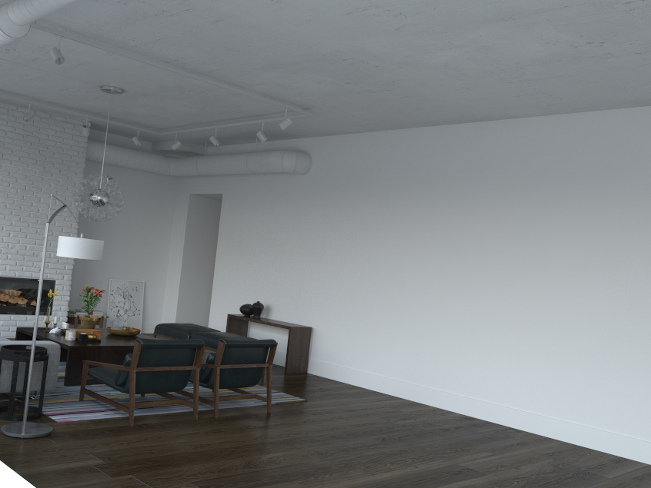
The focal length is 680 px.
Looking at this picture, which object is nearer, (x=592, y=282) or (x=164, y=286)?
(x=592, y=282)

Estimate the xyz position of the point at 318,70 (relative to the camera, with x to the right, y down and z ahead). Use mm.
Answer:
(-68, -1599, 6272)

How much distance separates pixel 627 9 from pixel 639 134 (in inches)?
94.3

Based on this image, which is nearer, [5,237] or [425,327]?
[425,327]

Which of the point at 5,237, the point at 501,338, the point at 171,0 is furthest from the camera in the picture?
the point at 5,237

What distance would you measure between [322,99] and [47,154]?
4.53m

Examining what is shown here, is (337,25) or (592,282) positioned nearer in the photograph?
(337,25)

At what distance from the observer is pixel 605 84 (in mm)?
5888

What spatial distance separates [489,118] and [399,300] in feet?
7.70

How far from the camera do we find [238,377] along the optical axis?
6.32m

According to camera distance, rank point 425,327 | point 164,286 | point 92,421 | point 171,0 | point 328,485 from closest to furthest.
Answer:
point 328,485, point 171,0, point 92,421, point 425,327, point 164,286

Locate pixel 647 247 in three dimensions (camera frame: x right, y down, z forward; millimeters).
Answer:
(2921, 28, 6284)

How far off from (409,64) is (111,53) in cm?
279

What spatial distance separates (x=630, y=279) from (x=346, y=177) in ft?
12.6

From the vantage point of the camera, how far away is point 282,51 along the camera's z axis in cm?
580

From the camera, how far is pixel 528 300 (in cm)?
704

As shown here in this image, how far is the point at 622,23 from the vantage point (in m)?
4.54

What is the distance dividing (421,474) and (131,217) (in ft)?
25.2

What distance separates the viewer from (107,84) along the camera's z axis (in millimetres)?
7594

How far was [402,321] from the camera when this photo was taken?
8124mm

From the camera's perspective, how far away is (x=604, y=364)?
6448 millimetres

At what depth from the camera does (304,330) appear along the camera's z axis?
9.02 meters

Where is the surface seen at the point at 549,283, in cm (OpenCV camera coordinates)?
(224, 39, 691)
